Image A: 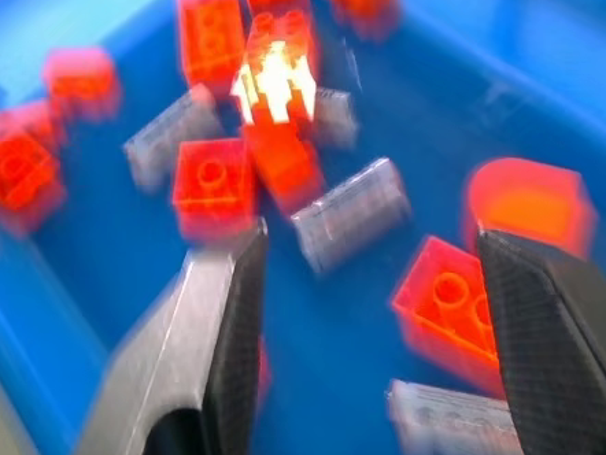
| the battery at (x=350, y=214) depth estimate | 19.7 cm |
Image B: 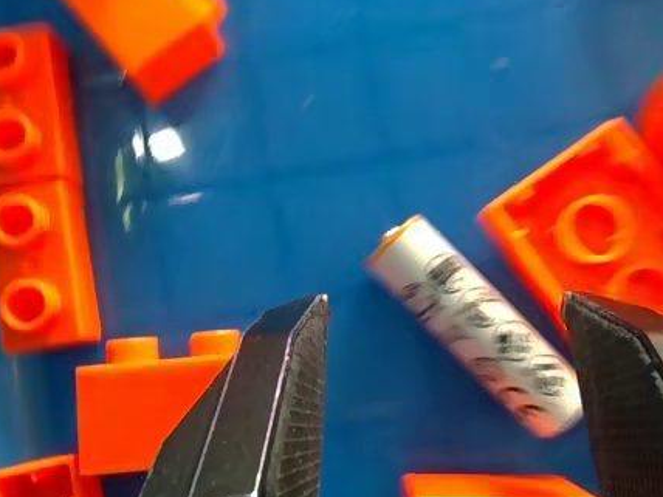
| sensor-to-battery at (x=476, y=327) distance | 11.3 cm |
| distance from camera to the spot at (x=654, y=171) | 11.8 cm |
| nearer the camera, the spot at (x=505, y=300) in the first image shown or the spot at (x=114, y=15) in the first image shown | the spot at (x=505, y=300) in the first image shown |
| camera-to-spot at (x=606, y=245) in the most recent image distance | 11.7 cm |
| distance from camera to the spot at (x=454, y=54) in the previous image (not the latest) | 22.2 cm |
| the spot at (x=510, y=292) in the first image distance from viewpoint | 8.9 cm |
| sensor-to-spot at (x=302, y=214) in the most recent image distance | 13.4 cm |
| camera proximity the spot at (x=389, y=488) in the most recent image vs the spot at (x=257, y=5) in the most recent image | the spot at (x=389, y=488) in the most recent image |
